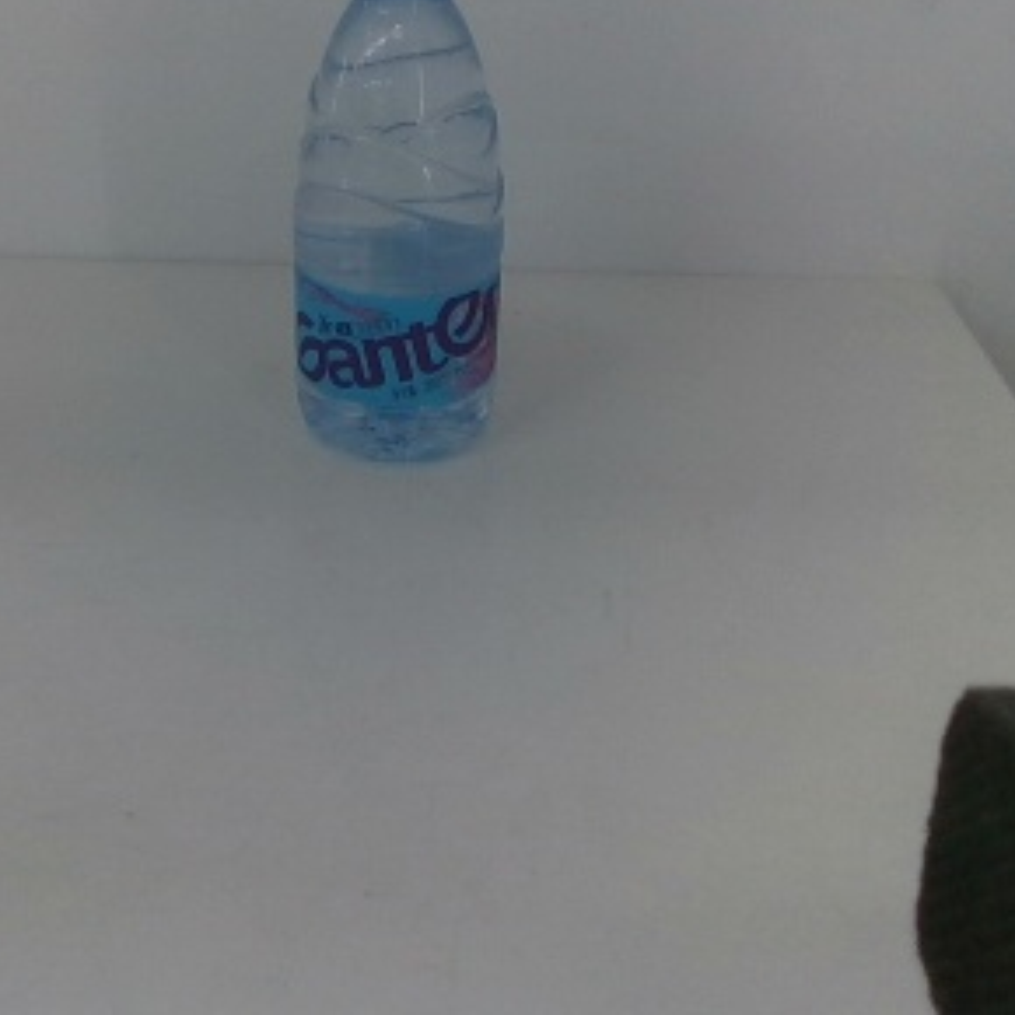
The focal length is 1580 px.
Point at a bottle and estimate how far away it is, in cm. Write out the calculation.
Location: (400, 194)
Opposite edges: (299, 185), (502, 185)
Size in pixels = 502 − 299 = 203 px
Real size ≈ 6.3 cm
Distance from the camera = focal length × real size ÷ size in pixels = 1580 × 6.3 ÷ 203 = 49.0 cm
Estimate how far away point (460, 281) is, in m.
0.49
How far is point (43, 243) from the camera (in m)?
0.65
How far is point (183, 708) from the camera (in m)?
0.40
